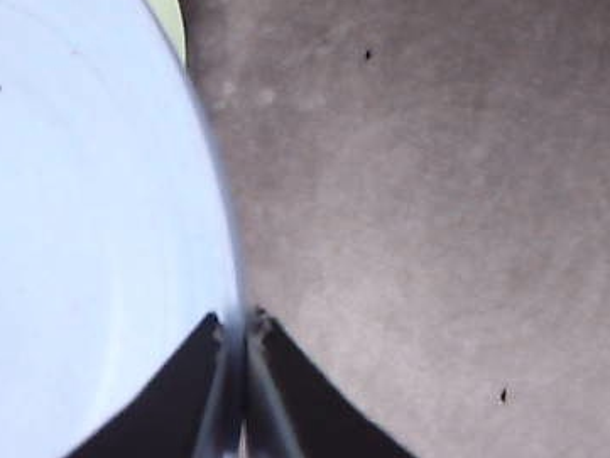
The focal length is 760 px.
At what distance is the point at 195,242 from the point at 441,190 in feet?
0.703

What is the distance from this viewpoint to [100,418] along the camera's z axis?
0.174 m

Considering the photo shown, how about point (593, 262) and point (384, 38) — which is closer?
point (593, 262)

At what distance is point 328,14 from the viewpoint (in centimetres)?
36.9

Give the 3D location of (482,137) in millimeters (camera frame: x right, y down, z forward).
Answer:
(79, -41, 345)

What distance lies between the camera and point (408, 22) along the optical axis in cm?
35.5

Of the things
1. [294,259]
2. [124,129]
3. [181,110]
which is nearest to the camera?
[181,110]

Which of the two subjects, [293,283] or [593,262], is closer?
[593,262]

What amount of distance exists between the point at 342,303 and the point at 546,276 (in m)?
0.093

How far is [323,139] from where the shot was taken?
37.3 cm

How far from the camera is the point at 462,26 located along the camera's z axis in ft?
1.137

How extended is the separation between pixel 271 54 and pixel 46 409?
0.798ft

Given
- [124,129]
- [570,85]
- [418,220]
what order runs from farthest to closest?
[418,220] → [570,85] → [124,129]

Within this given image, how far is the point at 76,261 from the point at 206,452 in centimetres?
9.2

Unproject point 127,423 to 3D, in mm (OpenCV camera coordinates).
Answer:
(-21, 23, 92)

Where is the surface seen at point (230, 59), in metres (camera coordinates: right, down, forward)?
(-0.038, -0.088, 0.389)

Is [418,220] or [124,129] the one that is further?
[418,220]

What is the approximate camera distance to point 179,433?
0.089 metres

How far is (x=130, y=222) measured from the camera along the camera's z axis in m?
0.168

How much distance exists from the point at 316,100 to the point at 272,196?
0.174ft

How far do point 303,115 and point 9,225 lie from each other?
0.213 m

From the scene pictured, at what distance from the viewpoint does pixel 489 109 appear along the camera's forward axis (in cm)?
34.4

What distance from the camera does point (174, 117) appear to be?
0.136 m
